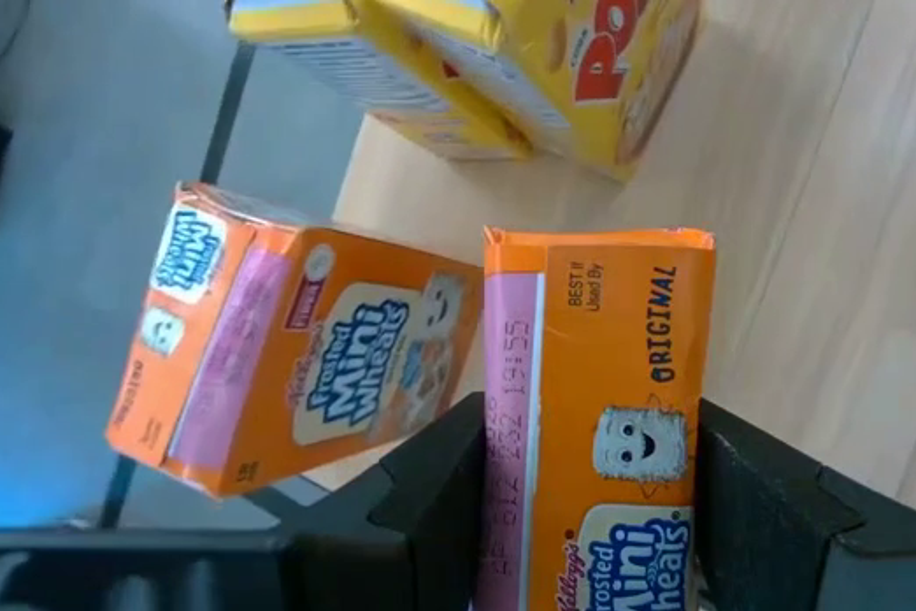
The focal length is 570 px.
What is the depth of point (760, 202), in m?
0.208
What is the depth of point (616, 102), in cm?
17.9
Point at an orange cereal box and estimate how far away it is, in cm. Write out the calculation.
Pixel: (604, 353)
Opposite edges: (484, 425), (698, 434)
Apparent span = sqrt((698 - 484)**2 + (434 - 425)**2) = 214 px
True span ~ 3.2 cm
Distance from the camera = focal length * true span / apparent span = 570 * 3.2 / 214 = 8.5 cm
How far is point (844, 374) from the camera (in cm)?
32.8
